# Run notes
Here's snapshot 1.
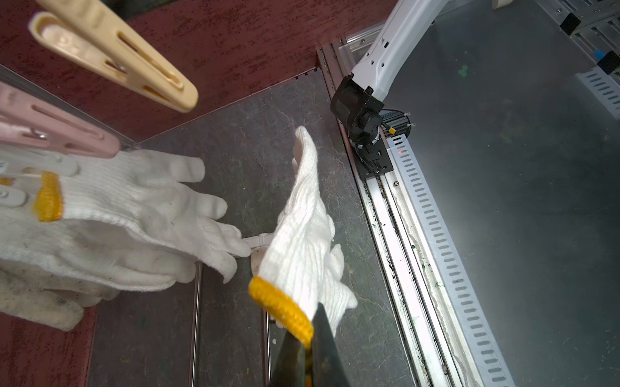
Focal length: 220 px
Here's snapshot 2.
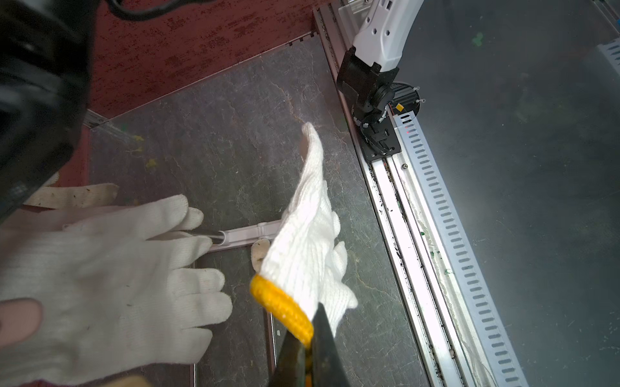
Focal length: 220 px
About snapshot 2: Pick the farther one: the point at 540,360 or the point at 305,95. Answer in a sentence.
The point at 305,95 is the farther one.
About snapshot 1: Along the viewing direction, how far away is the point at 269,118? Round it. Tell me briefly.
24 in.
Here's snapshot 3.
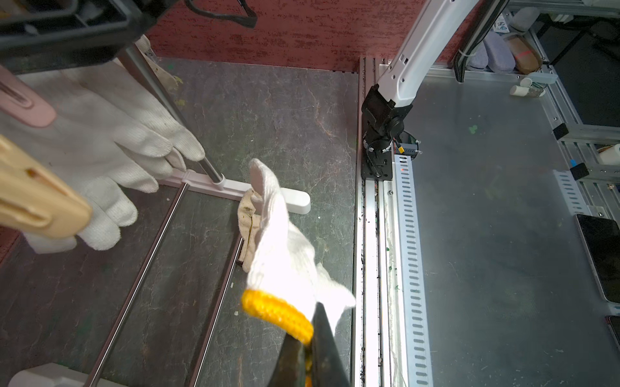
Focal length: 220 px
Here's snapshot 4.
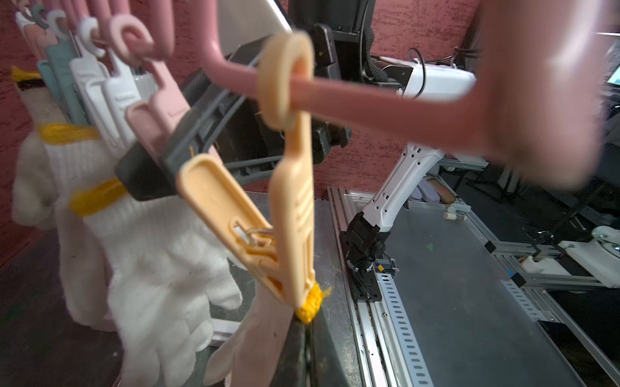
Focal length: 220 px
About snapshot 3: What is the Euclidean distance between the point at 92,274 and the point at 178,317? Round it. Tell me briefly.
Just about 8 in.
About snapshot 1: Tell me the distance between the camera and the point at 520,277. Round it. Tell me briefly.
Maybe 14 in.
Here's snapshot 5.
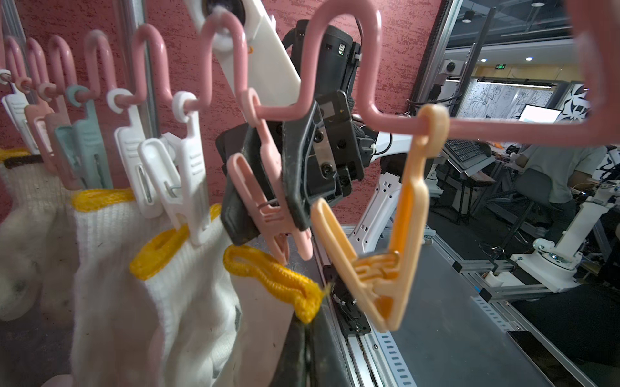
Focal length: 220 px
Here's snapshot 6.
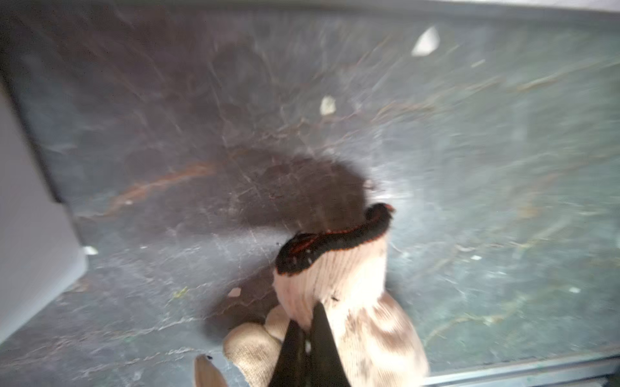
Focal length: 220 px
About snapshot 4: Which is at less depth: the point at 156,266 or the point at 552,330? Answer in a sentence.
The point at 156,266 sits closer.
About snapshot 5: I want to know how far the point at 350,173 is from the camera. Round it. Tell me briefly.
7 in, roughly.
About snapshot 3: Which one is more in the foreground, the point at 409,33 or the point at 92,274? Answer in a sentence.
The point at 409,33 is nearer the lens.
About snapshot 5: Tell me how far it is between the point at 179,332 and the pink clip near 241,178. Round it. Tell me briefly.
About 4 in, straight-line.
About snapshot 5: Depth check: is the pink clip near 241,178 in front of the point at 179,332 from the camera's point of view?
yes
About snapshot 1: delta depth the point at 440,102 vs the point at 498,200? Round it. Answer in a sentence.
It's 4 in deeper.
